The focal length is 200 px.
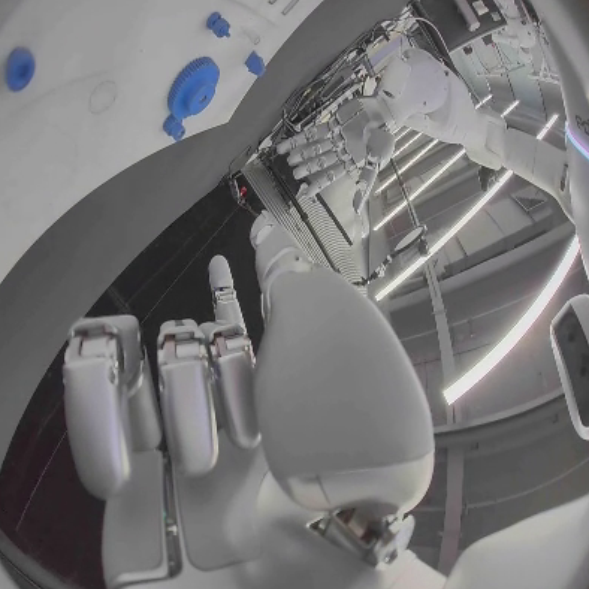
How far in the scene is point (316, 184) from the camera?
318 mm

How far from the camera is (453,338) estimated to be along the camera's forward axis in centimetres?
256.2

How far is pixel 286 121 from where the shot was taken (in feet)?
2.049

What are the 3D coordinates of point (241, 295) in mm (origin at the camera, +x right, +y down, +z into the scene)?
(-250, 3, 928)

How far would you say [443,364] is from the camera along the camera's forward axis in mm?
1910

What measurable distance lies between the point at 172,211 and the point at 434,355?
331.7cm

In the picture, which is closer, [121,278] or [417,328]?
[121,278]

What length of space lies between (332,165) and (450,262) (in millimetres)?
3797

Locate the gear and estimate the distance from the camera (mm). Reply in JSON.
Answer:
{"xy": [195, 87], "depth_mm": 136}

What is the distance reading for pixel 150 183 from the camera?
230mm

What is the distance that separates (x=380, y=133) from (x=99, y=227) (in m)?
0.402

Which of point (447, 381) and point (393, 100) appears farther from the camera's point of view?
point (447, 381)

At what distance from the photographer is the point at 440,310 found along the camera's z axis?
2.336 metres

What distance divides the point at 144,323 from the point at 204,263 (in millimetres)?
330

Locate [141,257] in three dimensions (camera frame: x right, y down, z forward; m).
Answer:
(-0.582, -0.117, 0.625)

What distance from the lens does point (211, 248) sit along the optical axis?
86.2cm

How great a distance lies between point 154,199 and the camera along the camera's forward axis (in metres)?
0.283

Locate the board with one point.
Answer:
[72,165]

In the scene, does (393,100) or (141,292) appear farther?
(141,292)
